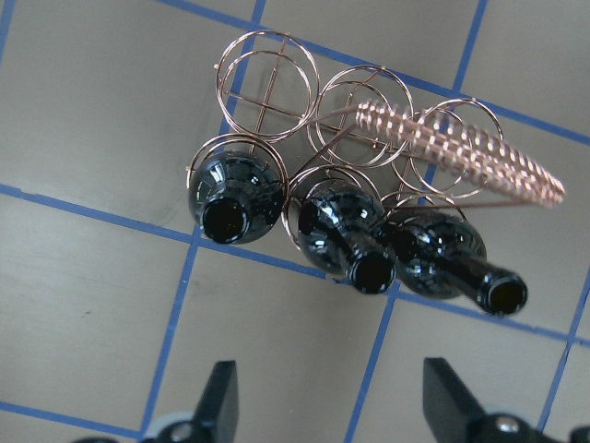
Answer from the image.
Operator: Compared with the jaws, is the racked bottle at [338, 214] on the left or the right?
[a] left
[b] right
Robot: [b]
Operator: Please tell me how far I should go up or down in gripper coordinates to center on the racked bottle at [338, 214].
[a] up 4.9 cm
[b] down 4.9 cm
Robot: [a]
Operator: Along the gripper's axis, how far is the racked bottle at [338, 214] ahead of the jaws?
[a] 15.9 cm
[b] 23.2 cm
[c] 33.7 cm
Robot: [a]
